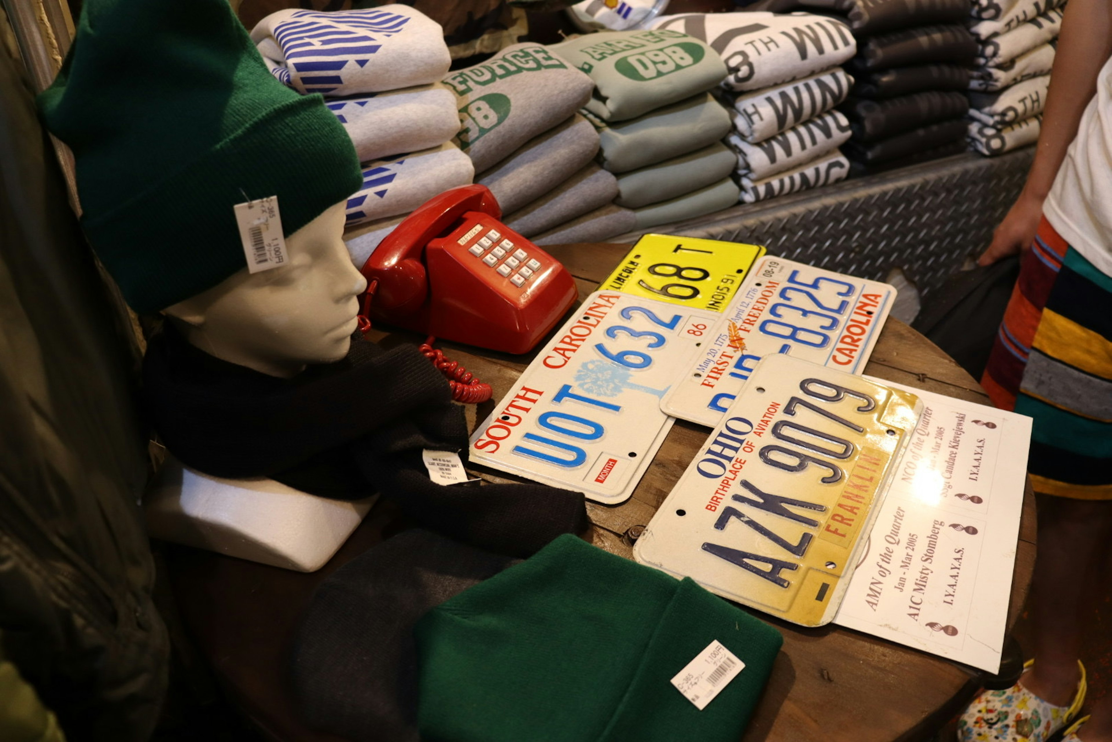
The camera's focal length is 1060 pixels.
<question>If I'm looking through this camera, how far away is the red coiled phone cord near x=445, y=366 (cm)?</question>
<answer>About 103.5 centimetres from the camera.</answer>
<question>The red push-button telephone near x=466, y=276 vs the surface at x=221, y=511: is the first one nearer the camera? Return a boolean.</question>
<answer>false</answer>
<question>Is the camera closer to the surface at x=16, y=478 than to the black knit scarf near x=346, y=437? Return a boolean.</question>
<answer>true</answer>
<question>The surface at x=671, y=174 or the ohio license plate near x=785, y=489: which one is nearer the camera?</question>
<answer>The ohio license plate near x=785, y=489.</answer>
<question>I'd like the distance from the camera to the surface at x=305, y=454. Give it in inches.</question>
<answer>Depth: 33.7 inches.</answer>
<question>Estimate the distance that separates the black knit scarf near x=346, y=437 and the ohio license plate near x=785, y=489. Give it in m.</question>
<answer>The distance is about 0.371 metres.</answer>
